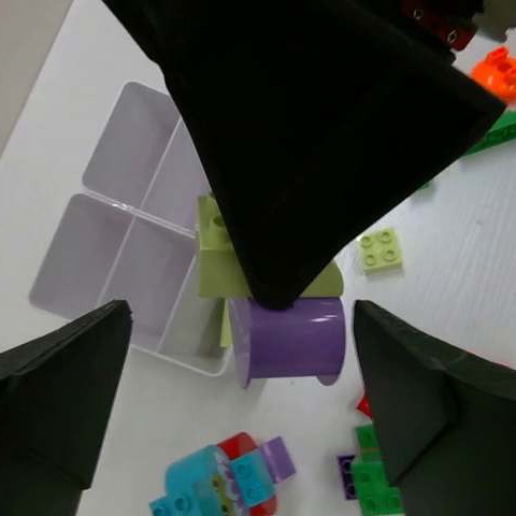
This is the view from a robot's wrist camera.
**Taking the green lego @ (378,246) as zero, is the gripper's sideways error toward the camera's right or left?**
left

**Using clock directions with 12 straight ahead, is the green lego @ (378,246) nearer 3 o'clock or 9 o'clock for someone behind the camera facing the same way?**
3 o'clock

